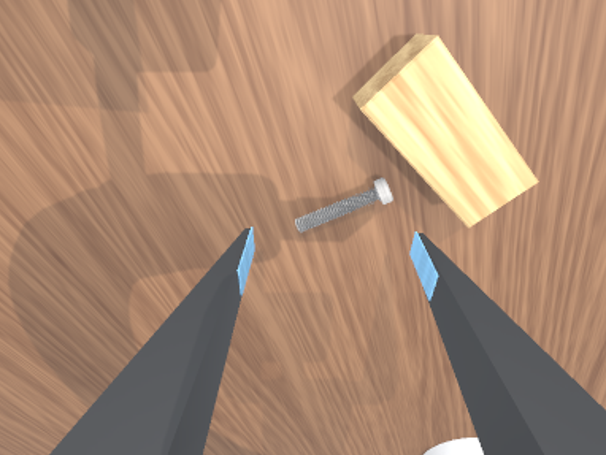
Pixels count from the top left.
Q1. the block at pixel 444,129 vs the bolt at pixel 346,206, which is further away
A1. the bolt

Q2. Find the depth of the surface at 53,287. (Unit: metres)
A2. approx. 0.191 metres

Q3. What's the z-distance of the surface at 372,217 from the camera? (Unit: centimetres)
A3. approx. 15.9 centimetres

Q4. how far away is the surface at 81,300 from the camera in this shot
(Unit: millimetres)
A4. approx. 198 millimetres

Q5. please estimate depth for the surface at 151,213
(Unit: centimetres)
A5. approx. 15.9 centimetres

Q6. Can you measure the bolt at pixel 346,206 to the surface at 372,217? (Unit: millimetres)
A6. approx. 22 millimetres

